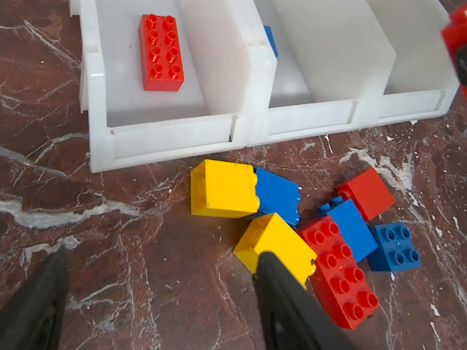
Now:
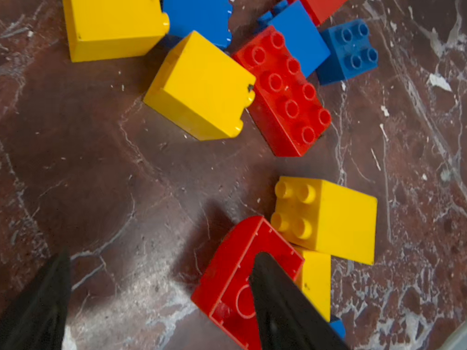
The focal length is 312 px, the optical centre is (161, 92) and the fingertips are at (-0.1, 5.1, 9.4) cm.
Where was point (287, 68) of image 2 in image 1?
[341, 252]
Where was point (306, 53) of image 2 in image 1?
[357, 242]
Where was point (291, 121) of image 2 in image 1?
[343, 297]
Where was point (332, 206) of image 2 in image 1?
out of view
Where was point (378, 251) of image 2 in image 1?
out of view
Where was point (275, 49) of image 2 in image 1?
[332, 235]
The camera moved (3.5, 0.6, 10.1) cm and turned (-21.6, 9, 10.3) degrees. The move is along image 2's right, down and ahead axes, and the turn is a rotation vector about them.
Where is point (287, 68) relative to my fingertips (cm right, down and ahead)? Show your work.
Same point in image 1: (341, 252)
Lens distortion: small, but non-square pixels can throw off triangulation
Depth ≈ 17.0 cm
Right of the camera = (x - centre x) · depth / focal length = (287 - 161) · 17.0 / 312 = 6.9 cm
Down from the camera = (y - centre y) · depth / focal length = (68 - 92) · 17.0 / 312 = -1.3 cm
From the fingertips = (right, down, depth) - fingertips = (6.9, -1.3, 17.0) - (-0.1, 5.1, 9.4) = (7.0, -6.4, 7.6) cm
Between the fingers? no
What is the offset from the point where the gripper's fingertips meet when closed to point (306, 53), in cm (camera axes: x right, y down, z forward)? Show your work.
Same point in image 1: (357, 242)
Lens distortion: small, but non-square pixels can throw off triangulation
Depth ≈ 18.7 cm
Right of the camera = (x - centre x) · depth / focal length = (306 - 161) · 18.7 / 312 = 8.7 cm
Down from the camera = (y - centre y) · depth / focal length = (53 - 92) · 18.7 / 312 = -2.3 cm
From the fingertips = (right, down, depth) - fingertips = (8.7, -2.3, 18.7) - (-0.1, 5.1, 9.4) = (8.8, -7.4, 9.3) cm
Between the fingers? no
